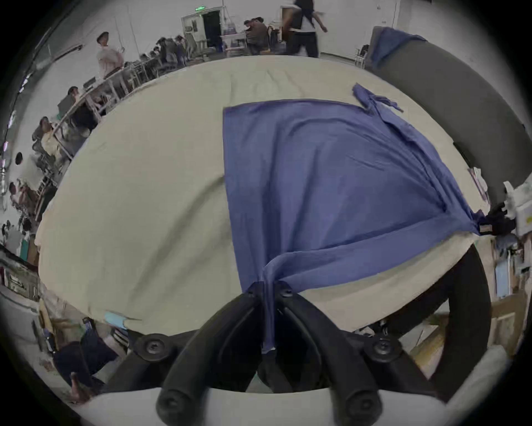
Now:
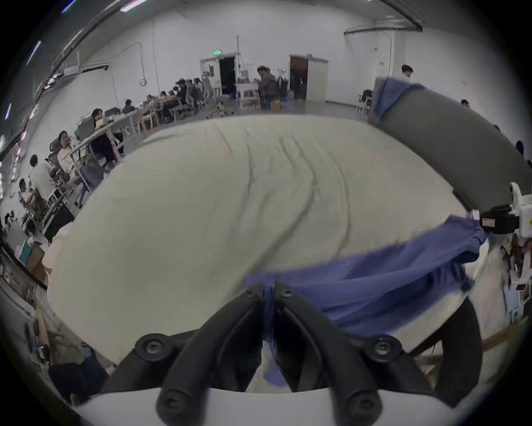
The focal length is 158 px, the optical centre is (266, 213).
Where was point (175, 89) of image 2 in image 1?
[156, 49]
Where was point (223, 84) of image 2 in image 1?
[207, 37]
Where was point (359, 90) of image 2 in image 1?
[358, 44]
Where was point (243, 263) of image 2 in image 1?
[217, 165]
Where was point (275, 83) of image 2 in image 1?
[264, 33]
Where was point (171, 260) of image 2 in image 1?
[140, 179]
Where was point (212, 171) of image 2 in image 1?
[191, 98]
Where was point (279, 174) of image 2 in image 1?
[264, 92]
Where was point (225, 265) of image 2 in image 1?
[196, 170]
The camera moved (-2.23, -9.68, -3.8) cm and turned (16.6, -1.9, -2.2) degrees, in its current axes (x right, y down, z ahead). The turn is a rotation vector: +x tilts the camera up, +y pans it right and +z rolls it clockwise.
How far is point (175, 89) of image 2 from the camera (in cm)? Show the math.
In image 1: (156, 49)
Lens distortion: too large to triangulate
Depth ≈ 334.3 cm
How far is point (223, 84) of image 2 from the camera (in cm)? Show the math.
In image 1: (207, 37)
Lens distortion: too large to triangulate
Depth ≈ 481.6 cm
